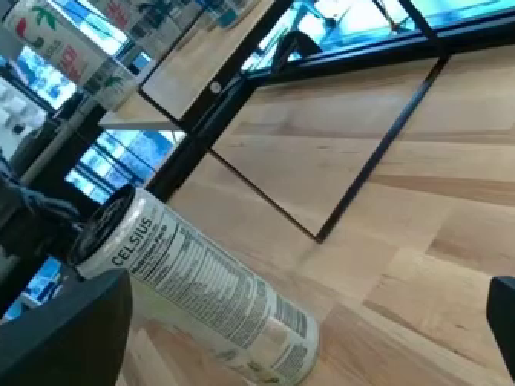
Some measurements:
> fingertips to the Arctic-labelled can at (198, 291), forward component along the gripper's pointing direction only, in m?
I'd say 0.142 metres.
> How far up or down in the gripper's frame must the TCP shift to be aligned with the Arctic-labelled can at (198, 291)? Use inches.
Shift 3.2 inches down.
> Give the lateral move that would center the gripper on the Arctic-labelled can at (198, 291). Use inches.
Looks like 2.0 inches to the left.
